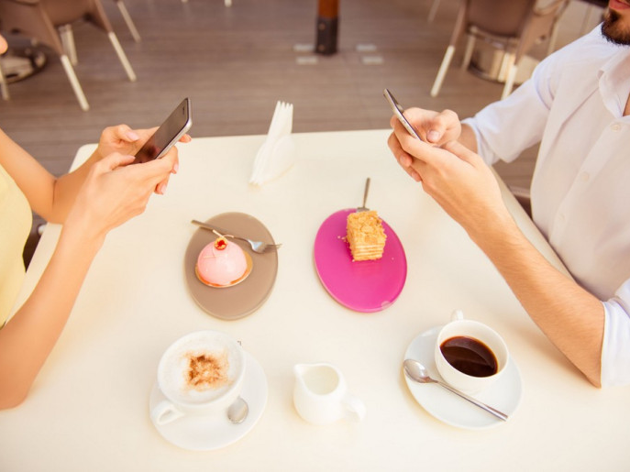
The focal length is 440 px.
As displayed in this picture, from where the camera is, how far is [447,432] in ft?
2.64

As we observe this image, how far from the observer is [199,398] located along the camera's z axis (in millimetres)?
723

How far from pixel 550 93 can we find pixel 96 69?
3.37 meters

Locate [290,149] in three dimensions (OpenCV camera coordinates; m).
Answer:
(-0.07, -0.25, 1.30)

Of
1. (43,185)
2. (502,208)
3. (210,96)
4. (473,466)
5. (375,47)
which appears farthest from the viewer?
(375,47)

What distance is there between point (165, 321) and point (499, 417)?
2.25 ft

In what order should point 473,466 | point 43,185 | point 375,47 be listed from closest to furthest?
1. point 473,466
2. point 43,185
3. point 375,47

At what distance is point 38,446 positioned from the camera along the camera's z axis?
77 centimetres

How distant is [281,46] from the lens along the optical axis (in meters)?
3.84

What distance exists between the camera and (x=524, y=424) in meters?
0.82

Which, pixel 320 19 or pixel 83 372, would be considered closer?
pixel 83 372

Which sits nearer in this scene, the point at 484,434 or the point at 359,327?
the point at 484,434

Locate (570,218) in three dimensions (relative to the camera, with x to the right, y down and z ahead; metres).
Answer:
(0.65, -0.04, 1.12)

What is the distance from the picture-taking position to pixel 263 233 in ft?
3.67

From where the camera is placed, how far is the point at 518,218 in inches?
47.3

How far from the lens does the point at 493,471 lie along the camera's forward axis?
2.50 feet

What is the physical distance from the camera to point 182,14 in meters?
4.25

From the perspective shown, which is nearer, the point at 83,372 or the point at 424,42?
the point at 83,372

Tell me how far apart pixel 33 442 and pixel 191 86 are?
301cm

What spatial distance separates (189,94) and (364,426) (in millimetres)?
3024

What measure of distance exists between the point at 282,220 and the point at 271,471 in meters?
0.61

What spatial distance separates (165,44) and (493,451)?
3.97 metres

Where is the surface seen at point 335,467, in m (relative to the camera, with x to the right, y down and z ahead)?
(0.03, 0.40, 0.76)
